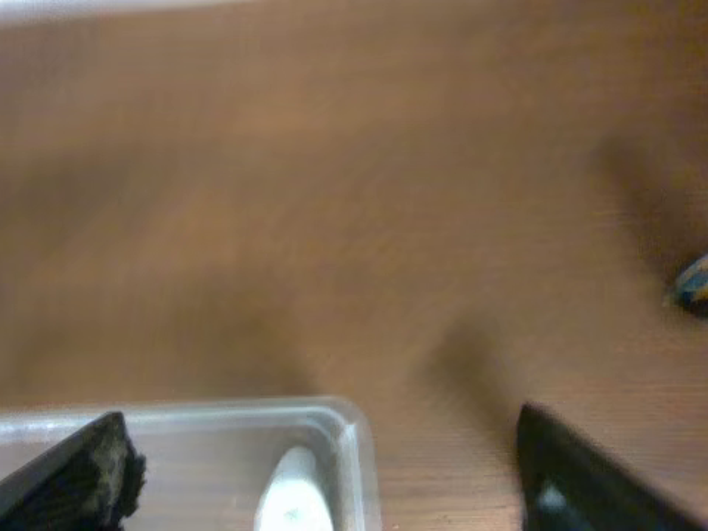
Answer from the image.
Depth to the spot at pixel [73, 89], please. Tell me briefly.
From the lens, the spot at pixel [73, 89] is about 14.0 inches away.
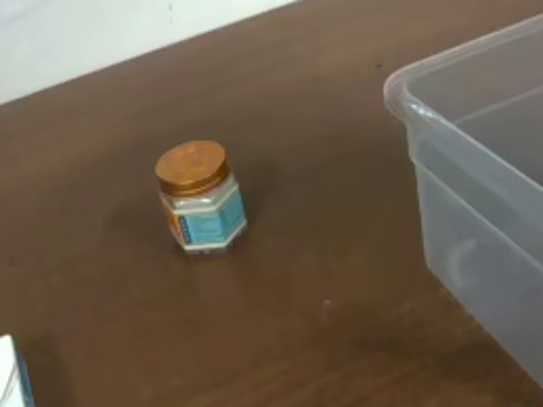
Depth to the spot at pixel [527, 36], please. Tell me briefly.
From the lens, the spot at pixel [527, 36] is about 12.2 inches away.
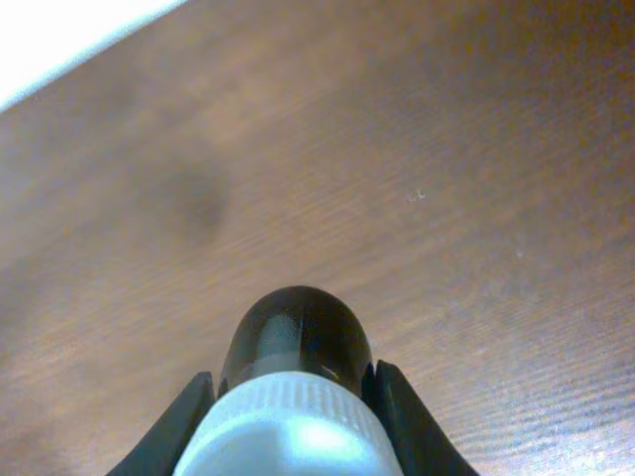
Depth to the spot at pixel [504, 452], please. Tell me briefly.
From the lens, the spot at pixel [504, 452] is about 10.4 inches away.
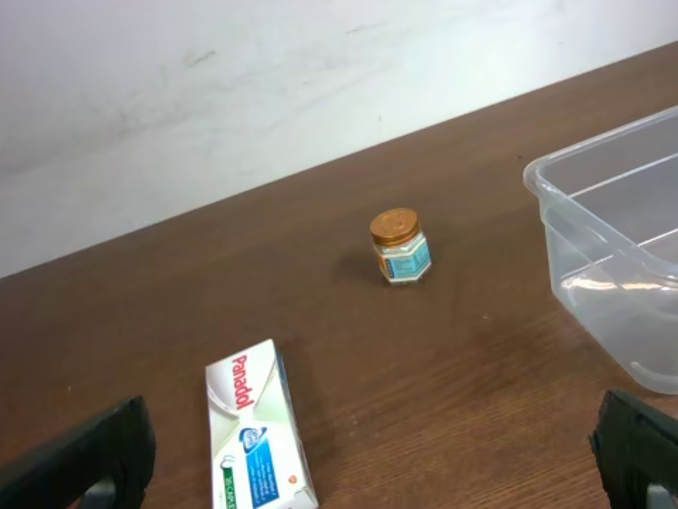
Depth to the spot at pixel [153, 129], please. Tell me briefly.
From the lens, the spot at pixel [153, 129] is about 22.6 inches away.
